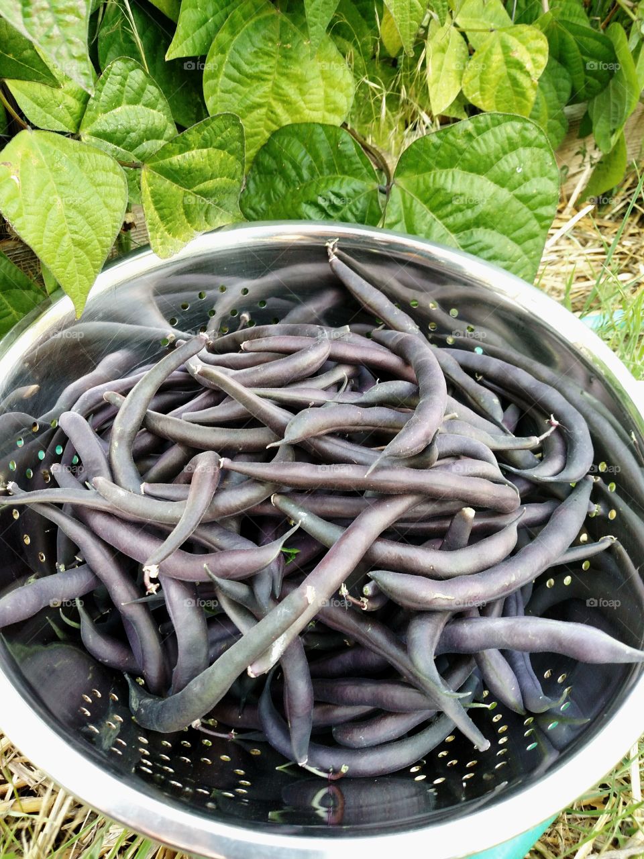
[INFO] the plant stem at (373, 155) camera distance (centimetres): 71.5
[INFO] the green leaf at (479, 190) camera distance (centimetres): 59.0
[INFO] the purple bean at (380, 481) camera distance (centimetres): 44.8
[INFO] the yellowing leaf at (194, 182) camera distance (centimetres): 53.9
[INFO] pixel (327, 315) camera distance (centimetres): 56.0
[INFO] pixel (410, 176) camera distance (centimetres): 59.7
